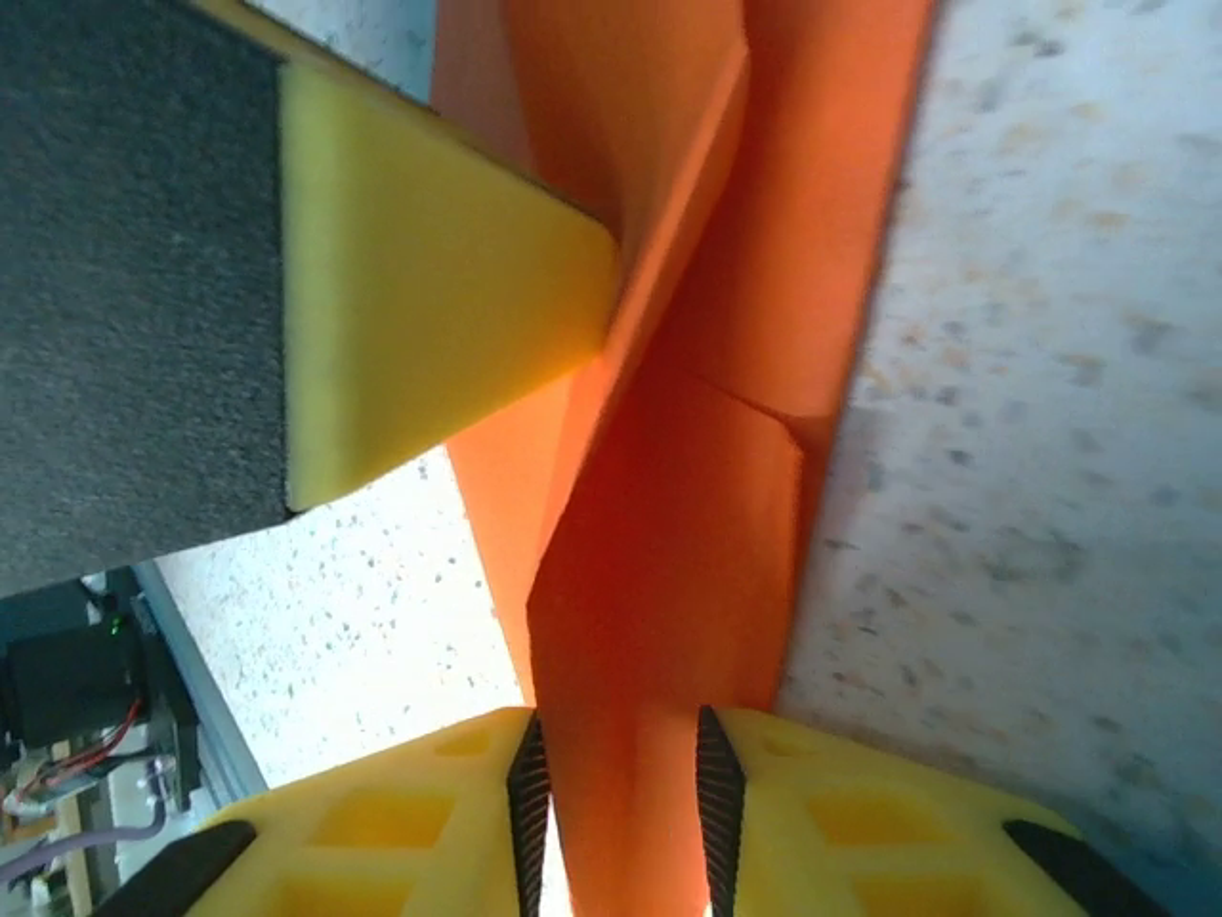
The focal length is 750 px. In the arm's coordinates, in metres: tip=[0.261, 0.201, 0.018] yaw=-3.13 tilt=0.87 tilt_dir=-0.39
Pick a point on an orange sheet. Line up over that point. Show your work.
Orange sheet: pixel (642, 495)
Going straight down, the gripper lands at: (678, 717)
Offset right in the image ≈ -0.006 m
Offset up in the image ≈ 0.030 m
Image right, in the arm's axes = (cos(yaw), sin(yaw)) = (cos(-3.13), sin(-3.13)) = (-1.000, -0.012)
Image up, in the arm's axes = (-sin(yaw), cos(yaw)) = (0.012, -1.000)
Move = offset right × image right + offset up × image up = -0.006 × (-1.000, -0.012) + 0.030 × (0.012, -1.000) = (0.006, -0.030) m
New position = tip + move = (0.261, 0.201) + (0.006, -0.030) = (0.267, 0.171) m
Length of the move = √(0.006² + (-0.030)²) = 0.031 m
Lined up before moving (within 0.02 m)? 0.031 ≥ 0.02, so no
